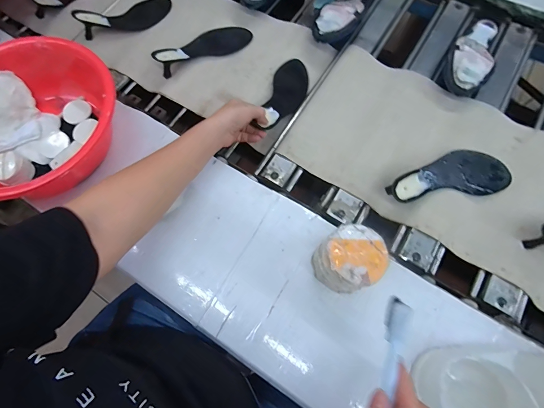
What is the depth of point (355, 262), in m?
0.395
